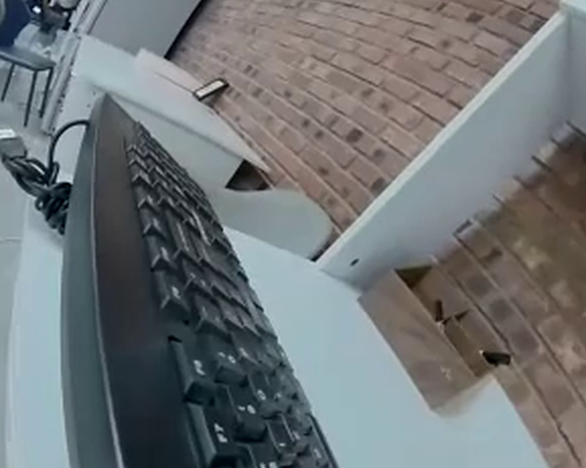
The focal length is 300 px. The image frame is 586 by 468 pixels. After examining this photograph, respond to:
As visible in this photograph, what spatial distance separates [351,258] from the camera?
480mm

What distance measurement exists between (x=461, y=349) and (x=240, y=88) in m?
1.297

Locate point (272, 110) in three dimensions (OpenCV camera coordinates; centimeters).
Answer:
(-6.4, -44.9, 115.1)

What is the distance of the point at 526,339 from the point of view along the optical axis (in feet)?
1.642

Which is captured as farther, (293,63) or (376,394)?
(293,63)

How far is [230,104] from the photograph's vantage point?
1347 mm

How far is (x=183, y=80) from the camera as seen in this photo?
149.9 cm

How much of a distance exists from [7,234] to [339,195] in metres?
1.233

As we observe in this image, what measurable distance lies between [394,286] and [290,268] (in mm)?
162

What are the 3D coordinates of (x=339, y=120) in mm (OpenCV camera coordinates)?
(137, -334, 943)

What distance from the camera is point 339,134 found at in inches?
36.56

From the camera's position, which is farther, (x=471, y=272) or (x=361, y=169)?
(x=361, y=169)

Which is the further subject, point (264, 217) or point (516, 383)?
point (264, 217)

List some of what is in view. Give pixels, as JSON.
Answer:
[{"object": "keyboard", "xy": [181, 333]}]

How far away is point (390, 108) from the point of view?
848mm

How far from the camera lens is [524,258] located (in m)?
0.554

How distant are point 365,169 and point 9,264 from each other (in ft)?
3.999

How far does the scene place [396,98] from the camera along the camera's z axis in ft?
2.777
